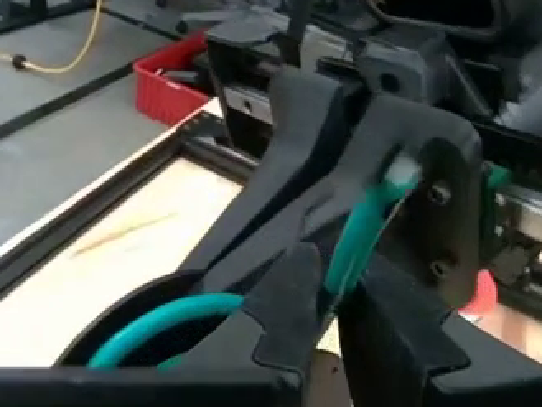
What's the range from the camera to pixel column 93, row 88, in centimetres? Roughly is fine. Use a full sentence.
The depth of pixel column 93, row 88 is 228 cm.
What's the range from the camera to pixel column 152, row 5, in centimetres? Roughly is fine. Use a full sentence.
The depth of pixel column 152, row 5 is 315 cm.
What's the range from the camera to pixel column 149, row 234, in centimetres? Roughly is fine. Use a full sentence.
The depth of pixel column 149, row 234 is 51 cm.
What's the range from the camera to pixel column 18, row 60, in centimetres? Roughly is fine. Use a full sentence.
The depth of pixel column 18, row 60 is 229 cm.
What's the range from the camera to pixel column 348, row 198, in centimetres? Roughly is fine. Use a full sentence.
The depth of pixel column 348, row 198 is 13 cm.
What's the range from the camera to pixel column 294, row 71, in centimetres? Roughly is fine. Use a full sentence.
The depth of pixel column 294, row 71 is 16 cm.
